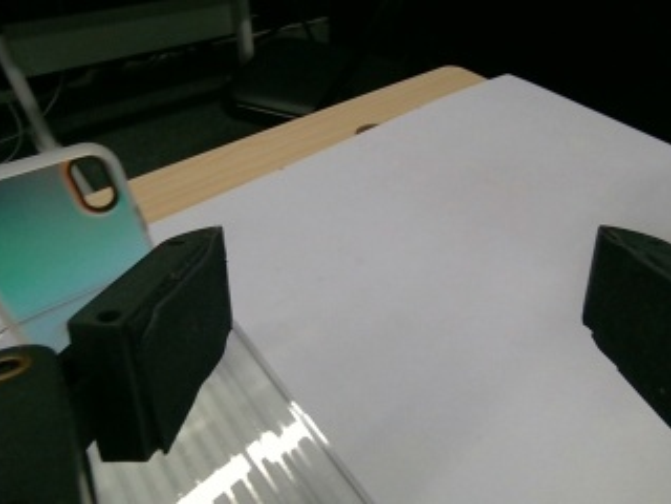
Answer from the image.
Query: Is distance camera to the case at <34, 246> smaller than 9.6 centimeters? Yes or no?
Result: no
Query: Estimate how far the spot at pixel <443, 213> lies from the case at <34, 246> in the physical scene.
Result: 30.6 centimeters
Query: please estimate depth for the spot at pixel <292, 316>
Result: 33.1 centimeters
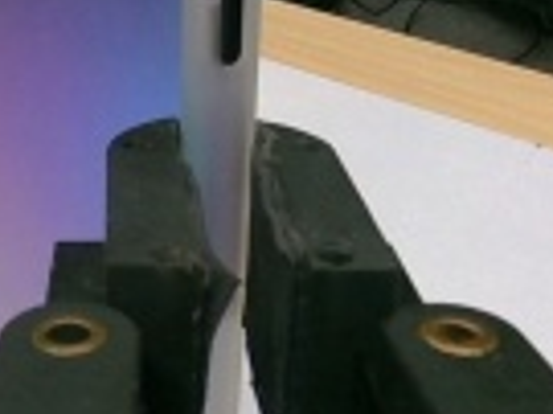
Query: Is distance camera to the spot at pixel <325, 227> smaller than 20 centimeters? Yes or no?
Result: yes
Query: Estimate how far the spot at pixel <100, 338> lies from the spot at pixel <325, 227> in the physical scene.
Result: 2.6 centimeters
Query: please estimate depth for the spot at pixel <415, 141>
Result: 42.0 centimeters
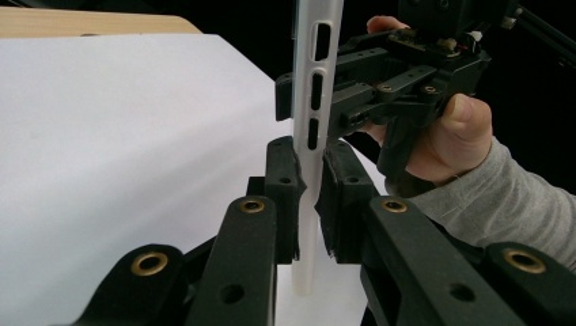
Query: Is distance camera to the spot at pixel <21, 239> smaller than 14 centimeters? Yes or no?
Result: no
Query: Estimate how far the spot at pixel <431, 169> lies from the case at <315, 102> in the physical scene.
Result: 20.2 centimeters
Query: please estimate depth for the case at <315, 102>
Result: 9.1 centimeters
